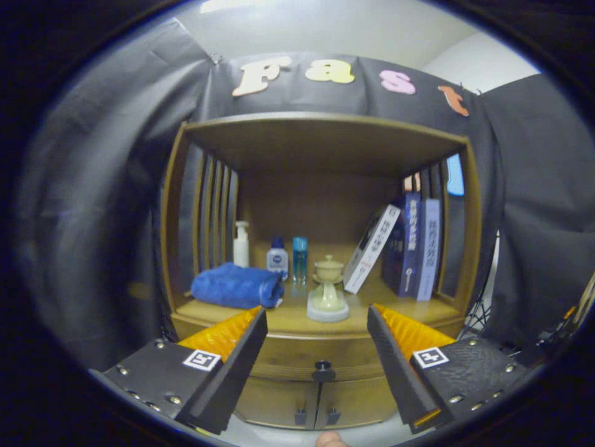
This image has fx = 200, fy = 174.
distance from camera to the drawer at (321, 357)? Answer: roughly 25.0 centimeters
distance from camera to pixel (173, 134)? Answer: roughly 64.9 centimeters
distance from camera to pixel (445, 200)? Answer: roughly 35.3 centimeters
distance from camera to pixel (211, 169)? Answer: roughly 44.3 centimeters
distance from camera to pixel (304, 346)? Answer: roughly 25.4 centimeters
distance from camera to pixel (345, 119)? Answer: roughly 27.5 centimeters
